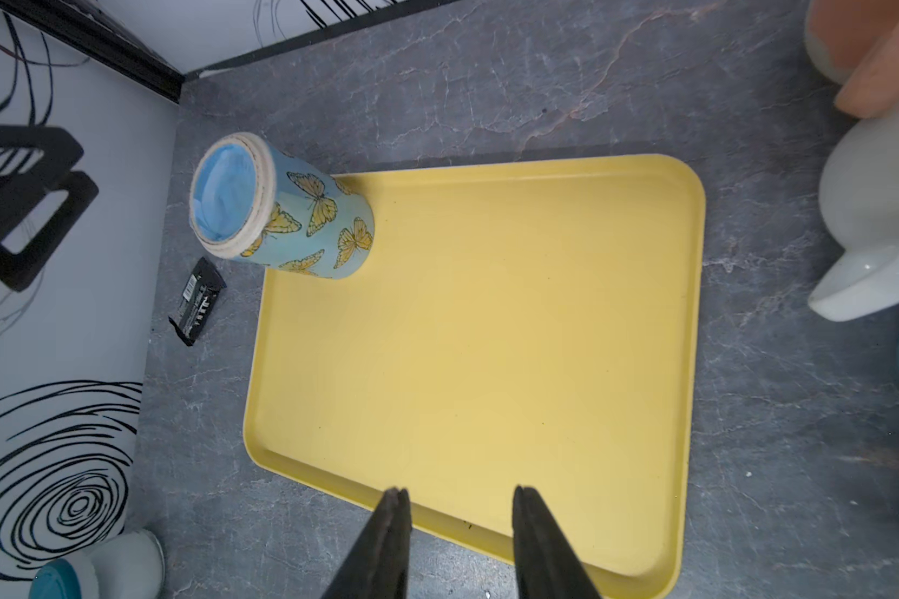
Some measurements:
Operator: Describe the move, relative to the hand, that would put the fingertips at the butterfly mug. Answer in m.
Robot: left: 0.122 / up: 0.025 / forward: 0.182
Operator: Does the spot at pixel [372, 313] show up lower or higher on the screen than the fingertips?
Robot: higher
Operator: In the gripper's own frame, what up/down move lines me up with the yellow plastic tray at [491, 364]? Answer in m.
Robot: down: 0.082
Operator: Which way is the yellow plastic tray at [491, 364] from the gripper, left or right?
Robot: right
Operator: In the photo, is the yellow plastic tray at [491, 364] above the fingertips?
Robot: yes
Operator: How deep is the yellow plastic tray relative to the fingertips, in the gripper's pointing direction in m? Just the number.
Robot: 0.169
